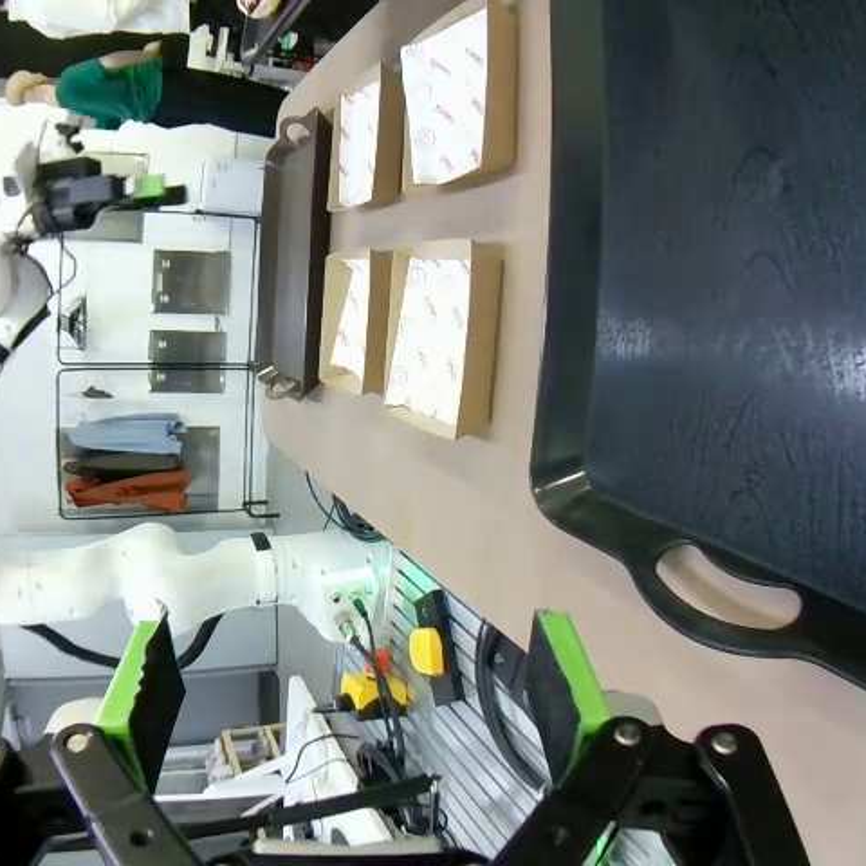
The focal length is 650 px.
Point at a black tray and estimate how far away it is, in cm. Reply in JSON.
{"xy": [289, 257], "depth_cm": 94.7}
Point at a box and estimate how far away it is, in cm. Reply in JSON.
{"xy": [446, 311], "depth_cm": 48.1}
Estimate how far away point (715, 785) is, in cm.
7.6
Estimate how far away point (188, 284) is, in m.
3.990
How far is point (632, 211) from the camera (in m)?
0.314
